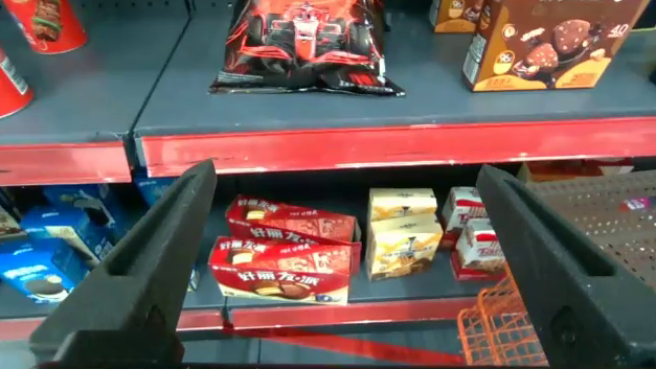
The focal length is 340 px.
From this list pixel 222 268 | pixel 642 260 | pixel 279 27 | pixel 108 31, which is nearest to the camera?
pixel 279 27

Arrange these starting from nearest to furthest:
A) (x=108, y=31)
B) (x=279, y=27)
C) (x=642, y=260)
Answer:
(x=279, y=27)
(x=642, y=260)
(x=108, y=31)

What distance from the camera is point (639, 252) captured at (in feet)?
1.31

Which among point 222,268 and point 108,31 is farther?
point 222,268

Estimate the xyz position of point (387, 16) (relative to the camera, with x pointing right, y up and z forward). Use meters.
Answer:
(0.089, 0.248, 0.500)

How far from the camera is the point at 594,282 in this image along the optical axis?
7.3 centimetres

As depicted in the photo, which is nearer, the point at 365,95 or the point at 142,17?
the point at 365,95

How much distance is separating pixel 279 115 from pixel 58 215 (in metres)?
0.52

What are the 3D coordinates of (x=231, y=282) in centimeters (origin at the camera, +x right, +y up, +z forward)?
(-16.7, -17.2, 59.5)

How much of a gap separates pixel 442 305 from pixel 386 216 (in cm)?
20.2

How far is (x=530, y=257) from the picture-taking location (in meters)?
0.09

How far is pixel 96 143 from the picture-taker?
0.33m

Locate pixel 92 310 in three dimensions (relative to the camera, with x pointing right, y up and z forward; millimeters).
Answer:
(-45, -24, 64)

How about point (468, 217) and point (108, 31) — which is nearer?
point (108, 31)

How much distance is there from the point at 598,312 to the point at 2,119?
49.1 centimetres

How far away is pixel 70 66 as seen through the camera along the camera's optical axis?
0.41m

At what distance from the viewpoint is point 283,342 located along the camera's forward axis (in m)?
0.96

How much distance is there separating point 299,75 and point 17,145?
282 millimetres

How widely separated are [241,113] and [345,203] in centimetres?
42.1

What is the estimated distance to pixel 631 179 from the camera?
0.36m

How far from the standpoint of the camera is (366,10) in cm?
30.9

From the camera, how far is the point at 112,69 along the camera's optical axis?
409 mm

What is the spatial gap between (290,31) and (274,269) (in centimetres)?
37.3
